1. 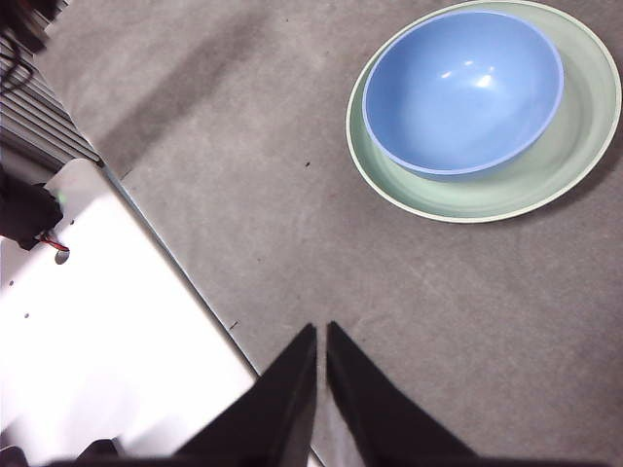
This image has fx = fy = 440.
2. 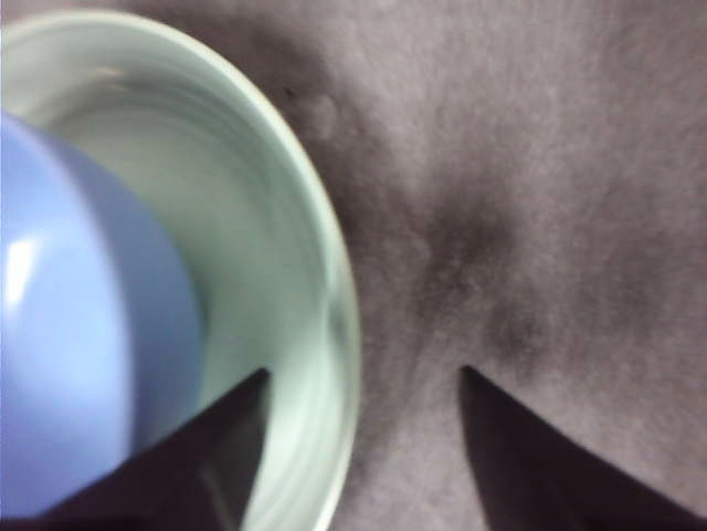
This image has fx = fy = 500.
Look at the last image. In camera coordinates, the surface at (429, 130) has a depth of 14 centimetres.
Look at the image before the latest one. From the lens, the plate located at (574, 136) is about 32 centimetres away.
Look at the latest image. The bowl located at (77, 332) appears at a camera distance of 17 centimetres.
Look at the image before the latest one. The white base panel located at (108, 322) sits 41 centimetres from the camera.
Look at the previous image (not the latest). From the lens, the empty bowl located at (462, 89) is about 37 centimetres away.
